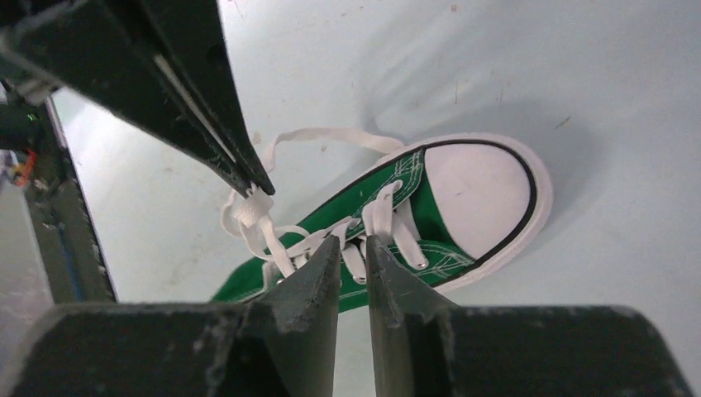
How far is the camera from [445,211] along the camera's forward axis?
197 millimetres

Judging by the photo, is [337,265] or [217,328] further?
[337,265]

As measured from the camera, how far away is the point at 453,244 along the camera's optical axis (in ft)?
0.641

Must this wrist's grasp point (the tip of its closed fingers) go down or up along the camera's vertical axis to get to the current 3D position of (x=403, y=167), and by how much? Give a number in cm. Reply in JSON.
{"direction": "up", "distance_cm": 3.7}

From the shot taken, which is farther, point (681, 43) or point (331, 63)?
point (331, 63)

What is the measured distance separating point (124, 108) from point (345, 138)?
182 millimetres

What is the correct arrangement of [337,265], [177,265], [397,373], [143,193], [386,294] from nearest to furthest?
[397,373] < [386,294] < [337,265] < [177,265] < [143,193]

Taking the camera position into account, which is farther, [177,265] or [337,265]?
[177,265]

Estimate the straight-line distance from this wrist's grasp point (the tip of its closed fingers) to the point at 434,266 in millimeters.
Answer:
73

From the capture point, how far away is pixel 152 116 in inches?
4.40

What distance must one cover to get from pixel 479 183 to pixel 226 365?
0.180 meters

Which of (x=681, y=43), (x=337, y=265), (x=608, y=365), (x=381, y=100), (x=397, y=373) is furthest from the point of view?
(x=381, y=100)

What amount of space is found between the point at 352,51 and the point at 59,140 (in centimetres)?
43.5

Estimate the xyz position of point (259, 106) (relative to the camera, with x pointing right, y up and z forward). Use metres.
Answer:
(-0.083, 0.082, 0.314)

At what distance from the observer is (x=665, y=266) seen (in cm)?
18.8

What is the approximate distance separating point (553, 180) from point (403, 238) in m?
0.098

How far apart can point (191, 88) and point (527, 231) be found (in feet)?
0.555

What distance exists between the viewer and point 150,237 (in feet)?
1.255

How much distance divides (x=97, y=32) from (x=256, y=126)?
0.238 metres

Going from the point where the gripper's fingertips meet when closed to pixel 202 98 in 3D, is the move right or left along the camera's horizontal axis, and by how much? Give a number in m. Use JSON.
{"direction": "left", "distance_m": 0.050}

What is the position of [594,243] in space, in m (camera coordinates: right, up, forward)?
(0.138, -0.026, 0.202)

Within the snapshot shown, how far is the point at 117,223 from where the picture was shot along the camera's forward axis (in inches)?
16.13

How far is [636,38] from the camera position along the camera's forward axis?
19.4 centimetres

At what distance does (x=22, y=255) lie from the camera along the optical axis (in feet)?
1.656

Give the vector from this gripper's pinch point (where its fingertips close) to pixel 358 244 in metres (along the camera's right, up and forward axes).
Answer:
(0.004, -0.009, 0.059)

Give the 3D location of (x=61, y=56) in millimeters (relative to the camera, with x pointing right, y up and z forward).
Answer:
(-66, 32, 79)

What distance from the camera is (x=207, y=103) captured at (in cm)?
12.2
